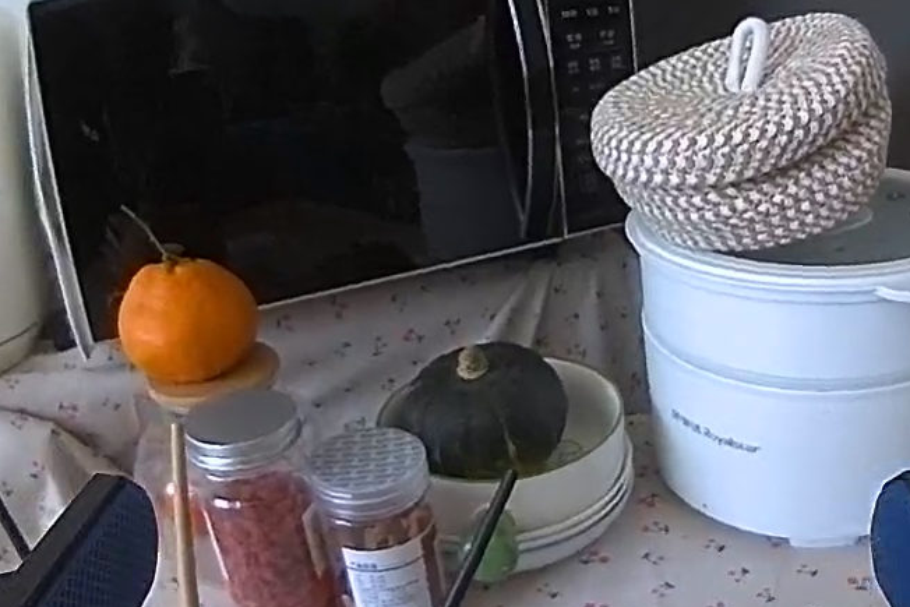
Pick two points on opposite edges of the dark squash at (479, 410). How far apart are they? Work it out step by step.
Real span ≈ 11.0 cm
Endpoints: (383, 410), (567, 410)
Span in the image = 567 - 383 = 184 px
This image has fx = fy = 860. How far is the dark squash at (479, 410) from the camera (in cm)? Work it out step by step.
Distance from the camera = focal length × real span / span in the image = 860 × 11.0 / 184 = 51.4 cm
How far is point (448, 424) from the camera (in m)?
0.480
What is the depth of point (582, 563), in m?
0.484
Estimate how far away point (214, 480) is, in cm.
37.7
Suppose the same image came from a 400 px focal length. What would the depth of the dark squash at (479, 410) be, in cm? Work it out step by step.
Distance from the camera = focal length × real span / span in the image = 400 × 11.0 / 184 = 23.9 cm
